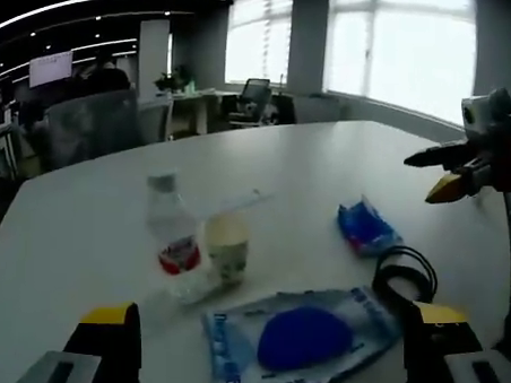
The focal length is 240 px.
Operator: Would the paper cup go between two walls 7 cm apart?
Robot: yes
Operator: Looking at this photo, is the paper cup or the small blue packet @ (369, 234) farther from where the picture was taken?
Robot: the small blue packet
